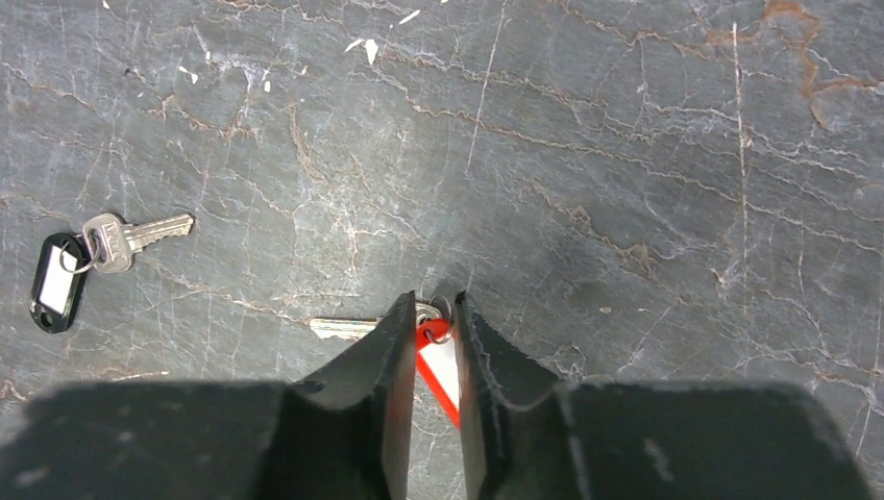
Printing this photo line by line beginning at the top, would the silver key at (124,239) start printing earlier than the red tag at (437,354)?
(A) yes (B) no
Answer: A
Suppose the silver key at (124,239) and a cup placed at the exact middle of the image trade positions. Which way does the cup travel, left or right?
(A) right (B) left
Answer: B
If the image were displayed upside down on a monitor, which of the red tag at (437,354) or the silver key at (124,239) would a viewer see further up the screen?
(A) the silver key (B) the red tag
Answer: B
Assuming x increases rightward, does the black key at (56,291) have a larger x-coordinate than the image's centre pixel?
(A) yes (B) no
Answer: B
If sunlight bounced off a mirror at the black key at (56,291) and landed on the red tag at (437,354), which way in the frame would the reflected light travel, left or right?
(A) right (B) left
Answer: A
